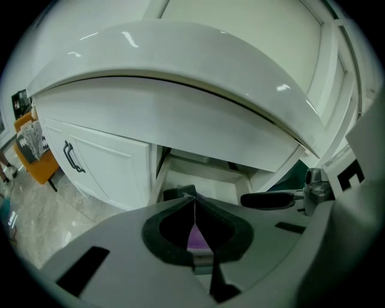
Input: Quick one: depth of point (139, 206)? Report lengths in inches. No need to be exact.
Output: Somewhere near 12 in.
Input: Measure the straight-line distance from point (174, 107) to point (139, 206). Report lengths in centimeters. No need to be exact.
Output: About 38 cm.
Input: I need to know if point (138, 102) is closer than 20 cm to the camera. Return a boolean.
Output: True
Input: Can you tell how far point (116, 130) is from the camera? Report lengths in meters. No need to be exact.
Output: 0.12 m, roughly.
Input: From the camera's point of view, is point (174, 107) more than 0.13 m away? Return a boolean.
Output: False
